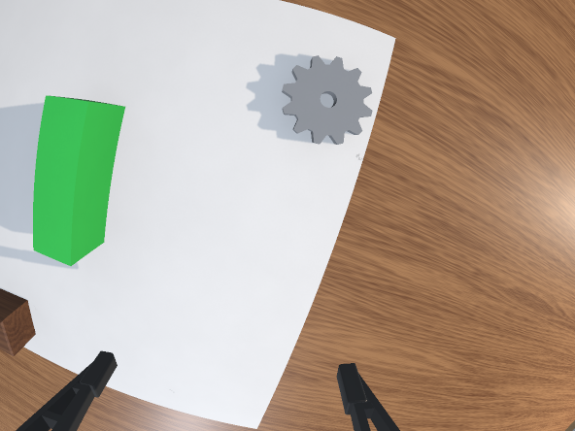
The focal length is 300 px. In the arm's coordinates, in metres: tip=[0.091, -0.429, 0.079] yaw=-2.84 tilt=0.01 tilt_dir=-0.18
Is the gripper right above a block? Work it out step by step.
Block: at (74, 176)
Where the gripper would land: (239, 285)
Offset right in the picture ≈ -0.069 m
Offset up in the picture ≈ 0.069 m
Picture right, in the arm's axes = (cos(yaw), sin(yaw)) = (cos(-2.84), sin(-2.84)) = (-0.955, -0.297)
Picture up, in the arm's axes = (-sin(yaw), cos(yaw)) = (0.297, -0.955)
Move = offset right × picture right + offset up × picture up = -0.069 × (-0.955, -0.297) + 0.069 × (0.297, -0.955) = (0.086, -0.045) m
Goal = tip + move = (0.091, -0.429) + (0.086, -0.045) = (0.177, -0.474) m
Distance to move = √(0.086² + (-0.045)²) = 0.097 m
Lined up (within 0.02 m)? 0.097 ≥ 0.02, so no
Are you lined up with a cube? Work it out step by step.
Cube: at (6, 321)
Where the gripper would land: (239, 285)
Offset right in the picture ≈ -0.168 m
Offset up in the picture ≈ -0.026 m
Picture right, in the arm's axes = (cos(yaw), sin(yaw)) = (cos(-2.84), sin(-2.84)) = (-0.955, -0.297)
Picture up, in the arm's axes = (-sin(yaw), cos(yaw)) = (0.297, -0.955)
Move = offset right × picture right + offset up × picture up = -0.168 × (-0.955, -0.297) + (-0.026) × (0.297, -0.955) = (0.153, 0.075) m
Goal = tip + move = (0.091, -0.429) + (0.153, 0.075) = (0.244, -0.354) m
Distance to move = √(0.153² + 0.075²) = 0.170 m
Lined up (within 0.02 m)? 0.170 ≥ 0.02, so no
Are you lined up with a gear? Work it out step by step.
Gear: at (341, 96)
Where the gripper would land: (239, 285)
Offset right in the picture ≈ 0.050 m
Offset up in the picture ≈ 0.100 m
Picture right, in the arm's axes = (cos(yaw), sin(yaw)) = (cos(-2.84), sin(-2.84)) = (-0.955, -0.297)
Picture up, in the arm's axes = (-sin(yaw), cos(yaw)) = (0.297, -0.955)
Move = offset right × picture right + offset up × picture up = 0.050 × (-0.955, -0.297) + 0.100 × (0.297, -0.955) = (-0.018, -0.110) m
Goal = tip + move = (0.091, -0.429) + (-0.018, -0.110) = (0.073, -0.539) m
Distance to move = √((-0.018)² + (-0.110)²) = 0.111 m
Lined up (within 0.02 m)? 0.111 ≥ 0.02, so no
